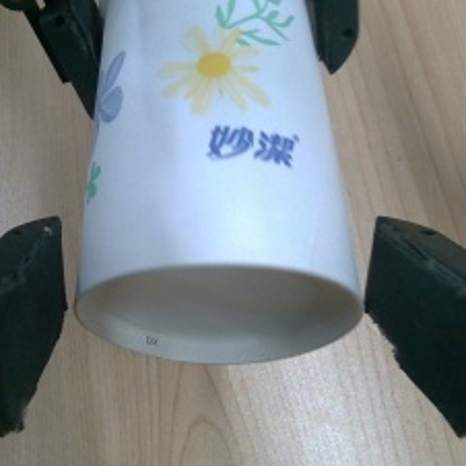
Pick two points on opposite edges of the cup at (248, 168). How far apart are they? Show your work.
Real size ≈ 5.6 cm
Endpoints: (89, 168), (339, 168)
Size in the image = 339 - 89 = 250 px
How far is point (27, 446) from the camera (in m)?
0.164
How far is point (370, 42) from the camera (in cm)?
21.5
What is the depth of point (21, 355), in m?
0.075
